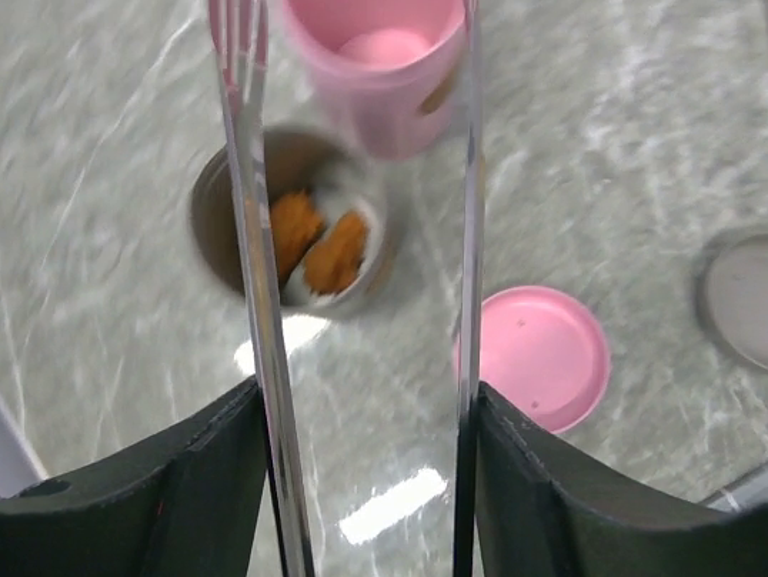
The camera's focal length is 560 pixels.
> lateral offset of the pink lid at x=544, y=349 from the gripper fingers?
[A] 0.122 m to the left [B] 0.122 m to the right
B
> Is the pink cup at x=380, y=40 less than 0.6 m from where the fingers end?
[A] No [B] Yes
B
